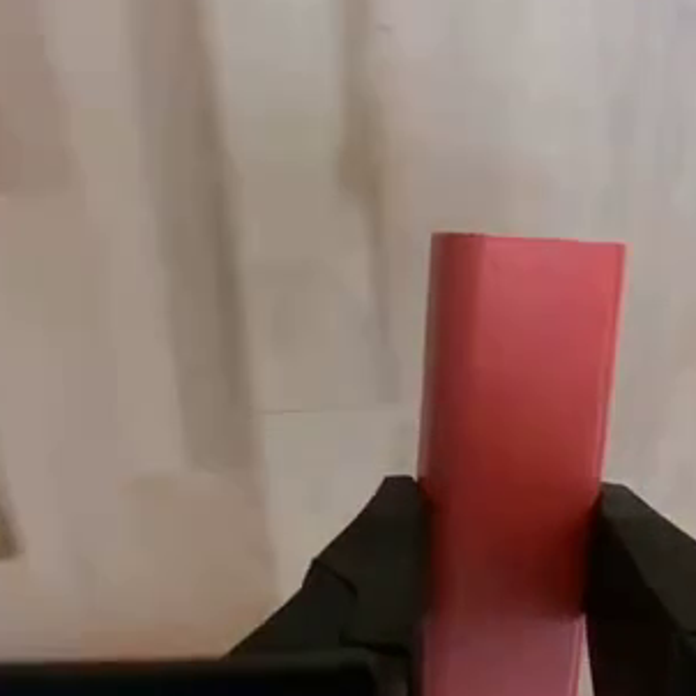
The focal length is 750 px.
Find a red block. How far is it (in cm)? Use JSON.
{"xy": [528, 293], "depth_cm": 9.4}
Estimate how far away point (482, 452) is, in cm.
9.6
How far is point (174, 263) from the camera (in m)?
0.24
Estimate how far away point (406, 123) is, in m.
0.23
